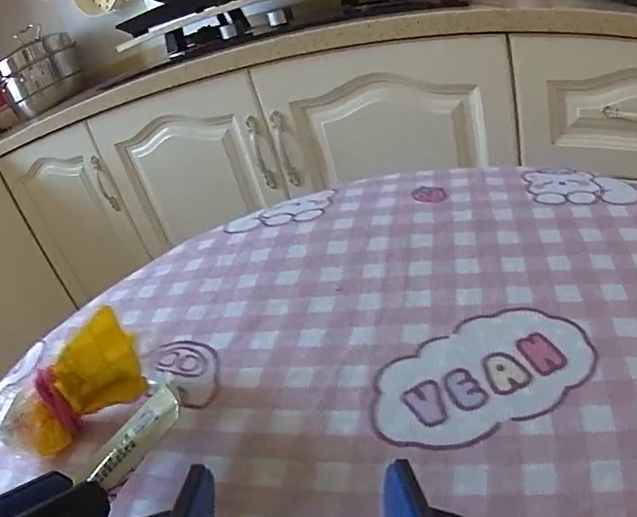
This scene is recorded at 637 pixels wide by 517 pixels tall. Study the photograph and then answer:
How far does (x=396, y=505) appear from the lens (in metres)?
0.103

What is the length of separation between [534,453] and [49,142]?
3.678ft

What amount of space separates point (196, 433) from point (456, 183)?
0.226 m

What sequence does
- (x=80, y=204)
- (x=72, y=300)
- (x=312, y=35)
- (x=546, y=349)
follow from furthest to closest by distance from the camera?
1. (x=72, y=300)
2. (x=80, y=204)
3. (x=312, y=35)
4. (x=546, y=349)

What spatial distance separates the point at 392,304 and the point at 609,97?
0.574m

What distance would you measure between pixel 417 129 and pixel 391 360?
0.588m

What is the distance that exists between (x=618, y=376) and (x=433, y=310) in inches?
3.45

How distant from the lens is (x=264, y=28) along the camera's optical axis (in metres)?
0.834

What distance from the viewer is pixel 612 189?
26.7 centimetres

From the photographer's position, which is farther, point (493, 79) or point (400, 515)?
point (493, 79)

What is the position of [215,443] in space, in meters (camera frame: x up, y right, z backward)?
(-0.072, -0.041, -0.179)

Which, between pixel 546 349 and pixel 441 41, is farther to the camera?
pixel 441 41

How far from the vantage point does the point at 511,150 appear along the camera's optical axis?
681mm

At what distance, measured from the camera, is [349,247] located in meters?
0.272

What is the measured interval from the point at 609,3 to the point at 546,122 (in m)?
0.261

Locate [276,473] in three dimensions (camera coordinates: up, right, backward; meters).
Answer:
(-0.076, -0.015, -0.161)

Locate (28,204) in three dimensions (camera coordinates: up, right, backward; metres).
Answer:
(0.177, -0.758, -1.125)

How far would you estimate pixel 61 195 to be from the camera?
3.493ft

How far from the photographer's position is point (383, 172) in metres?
0.782

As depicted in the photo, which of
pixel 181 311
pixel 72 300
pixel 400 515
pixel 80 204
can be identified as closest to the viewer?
pixel 400 515

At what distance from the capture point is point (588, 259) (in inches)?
8.58

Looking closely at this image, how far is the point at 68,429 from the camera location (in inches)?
7.56

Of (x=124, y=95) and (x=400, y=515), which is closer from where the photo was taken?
(x=400, y=515)
